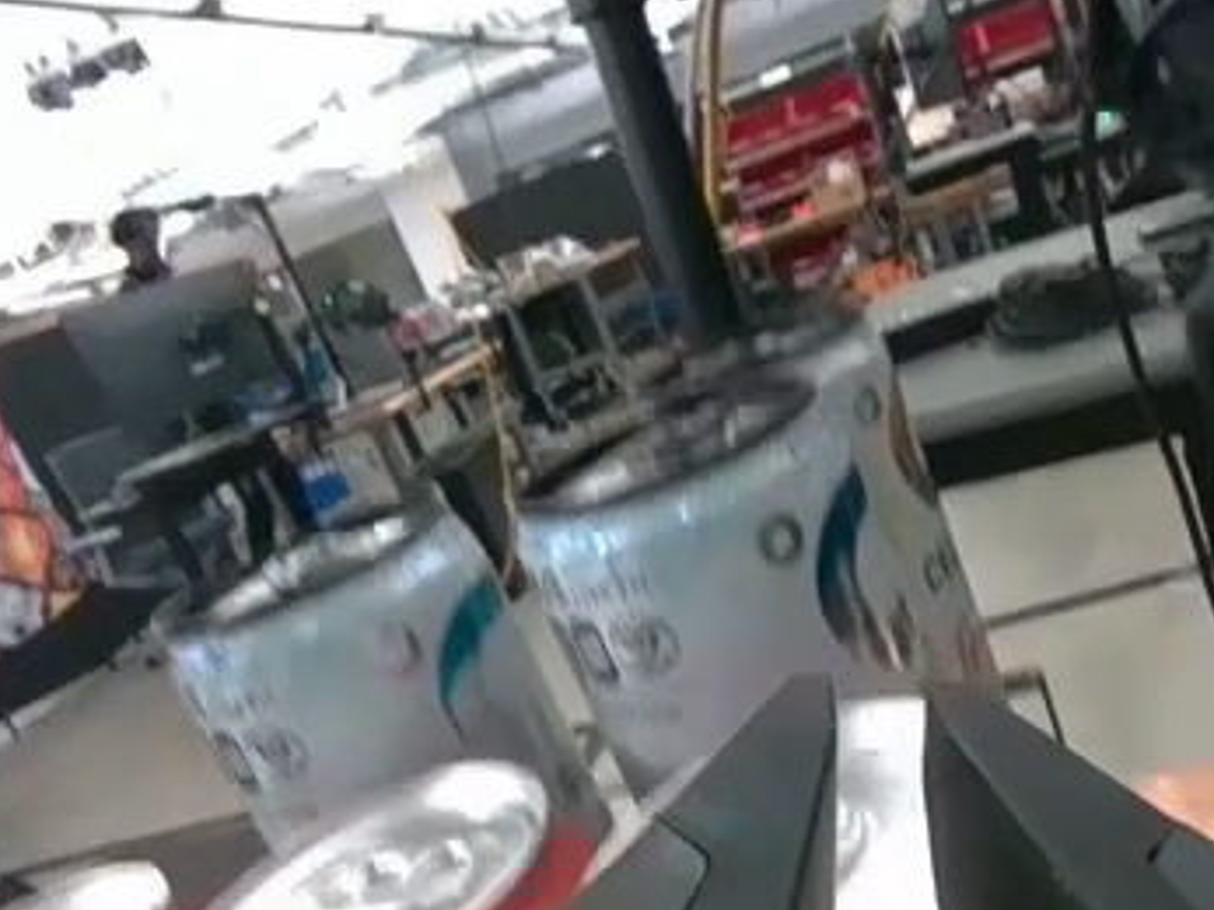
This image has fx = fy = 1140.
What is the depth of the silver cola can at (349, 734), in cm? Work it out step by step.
Real size ≈ 5.1 cm
Opposite edges: (240, 786), (525, 652)
Size in pixels = √((525 − 240)² + (786 − 652)²) = 315 px
Distance from the camera = focal length × real size ÷ size in pixels = 1140 × 5.1 ÷ 315 = 18.5 cm
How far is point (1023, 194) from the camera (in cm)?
351.7
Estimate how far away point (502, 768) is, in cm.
17.6
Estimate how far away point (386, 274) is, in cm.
466.6
